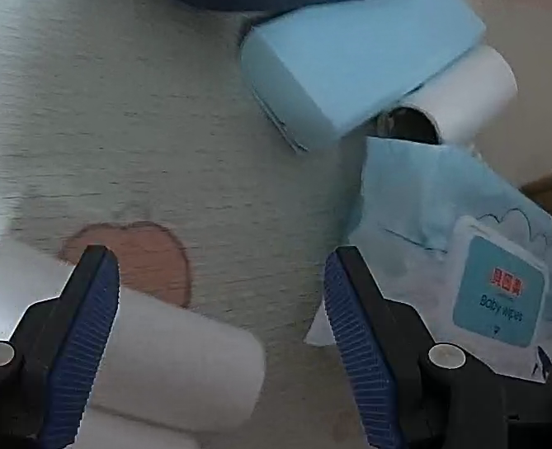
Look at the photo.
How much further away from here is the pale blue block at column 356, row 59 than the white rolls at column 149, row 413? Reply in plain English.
Roughly 0.061 m farther from the camera.
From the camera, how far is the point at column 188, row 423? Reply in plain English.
Roughly 0.167 m from the viewpoint.
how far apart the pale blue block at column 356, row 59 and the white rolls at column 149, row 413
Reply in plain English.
I get 0.172 m.
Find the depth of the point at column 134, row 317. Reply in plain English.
The camera is 0.162 m from the point at column 134, row 317.
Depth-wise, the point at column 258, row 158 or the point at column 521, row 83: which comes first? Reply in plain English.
The point at column 258, row 158, it seems.
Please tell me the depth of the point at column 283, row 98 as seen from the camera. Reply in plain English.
Around 0.215 m.
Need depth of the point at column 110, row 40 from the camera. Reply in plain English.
Roughly 0.193 m.
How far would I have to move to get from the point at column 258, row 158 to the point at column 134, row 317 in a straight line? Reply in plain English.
roughly 0.097 m
